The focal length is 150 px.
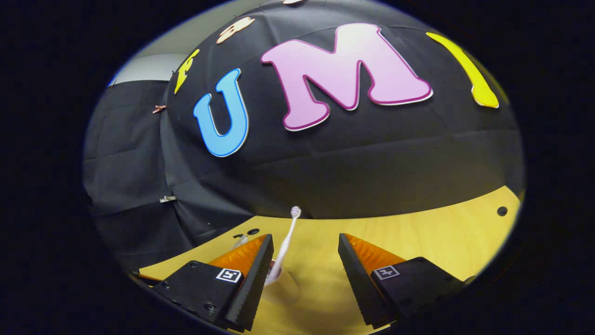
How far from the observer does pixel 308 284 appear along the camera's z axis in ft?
0.650

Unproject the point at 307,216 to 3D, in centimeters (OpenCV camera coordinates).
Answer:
(2.9, 16.8, 48.3)

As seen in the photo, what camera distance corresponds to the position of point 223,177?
1.794ft

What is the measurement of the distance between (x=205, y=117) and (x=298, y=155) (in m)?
0.408

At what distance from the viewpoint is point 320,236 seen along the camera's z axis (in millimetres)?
363

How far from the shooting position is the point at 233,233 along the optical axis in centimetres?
49.9

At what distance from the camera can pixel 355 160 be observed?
12.90 inches

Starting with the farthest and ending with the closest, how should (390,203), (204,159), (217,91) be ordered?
1. (204,159)
2. (217,91)
3. (390,203)

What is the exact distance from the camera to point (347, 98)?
0.890 ft

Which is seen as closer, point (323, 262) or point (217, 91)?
point (323, 262)

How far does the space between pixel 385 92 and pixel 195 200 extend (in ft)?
3.008

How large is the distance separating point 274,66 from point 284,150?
0.864 feet

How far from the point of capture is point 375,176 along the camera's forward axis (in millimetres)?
322

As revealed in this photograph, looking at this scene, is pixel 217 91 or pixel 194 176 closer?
pixel 217 91

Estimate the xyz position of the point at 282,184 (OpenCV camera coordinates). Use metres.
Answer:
(-0.049, 0.043, 0.455)

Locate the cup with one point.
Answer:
(283, 284)

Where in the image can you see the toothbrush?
(286, 242)

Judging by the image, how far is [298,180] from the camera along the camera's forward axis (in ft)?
1.388

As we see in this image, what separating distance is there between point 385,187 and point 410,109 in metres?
0.217
